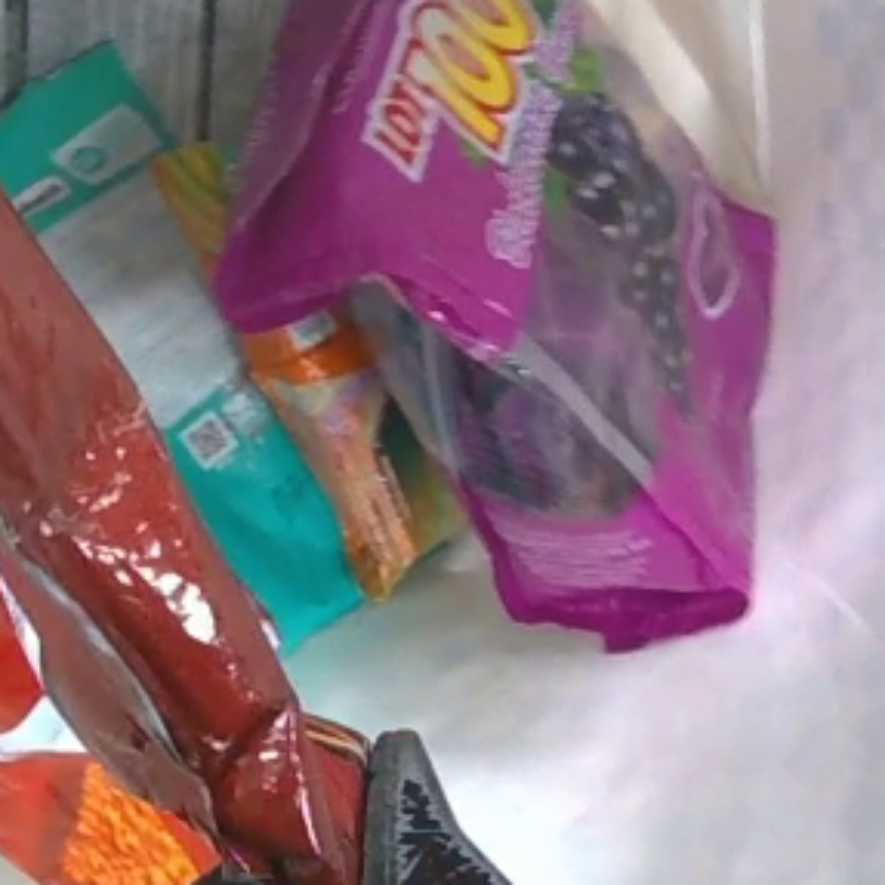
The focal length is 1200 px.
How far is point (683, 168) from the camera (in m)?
0.294
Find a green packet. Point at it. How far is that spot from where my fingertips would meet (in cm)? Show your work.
Where the fingertips would meet: at (371, 755), depth ≈ 14.8 cm
Green packet: at (75, 140), depth ≈ 30.4 cm
Ahead = object depth − fingertip depth = 30.4 − 14.8 = 15.6 cm
Right of the fingertips ≈ -8.4 cm
Down from the fingertips ≈ -13.0 cm
Distance = √(ahead² + right² + down²) = √(15.6² + (-8.4)² + (-13.0)²) = 22.0 cm
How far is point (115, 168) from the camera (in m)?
0.308
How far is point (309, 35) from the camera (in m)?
0.251
